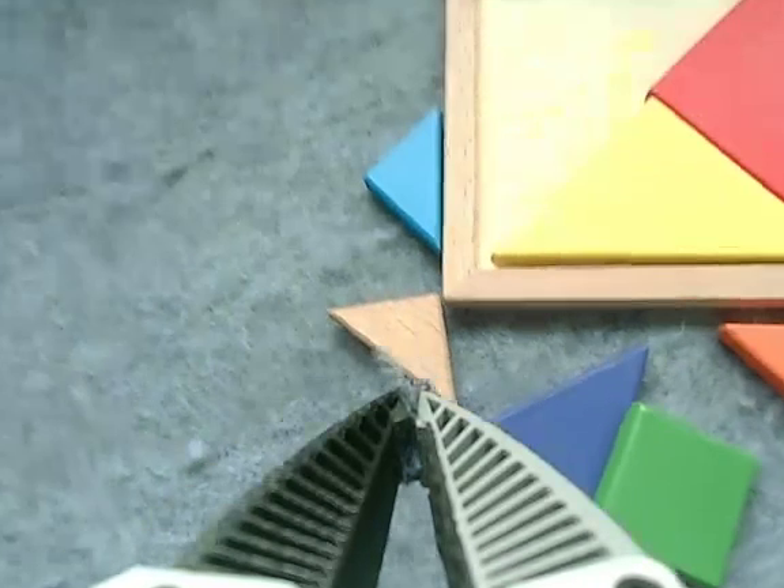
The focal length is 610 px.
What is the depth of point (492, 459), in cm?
10.4
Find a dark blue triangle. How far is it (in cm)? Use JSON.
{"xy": [569, 425], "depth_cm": 16.8}
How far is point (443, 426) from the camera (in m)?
0.12
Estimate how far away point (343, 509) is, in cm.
9.5
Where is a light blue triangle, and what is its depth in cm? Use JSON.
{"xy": [403, 180], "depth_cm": 19.2}
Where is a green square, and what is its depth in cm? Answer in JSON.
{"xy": [675, 483], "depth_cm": 15.8}
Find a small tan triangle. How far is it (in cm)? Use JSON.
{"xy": [403, 327], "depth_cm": 18.2}
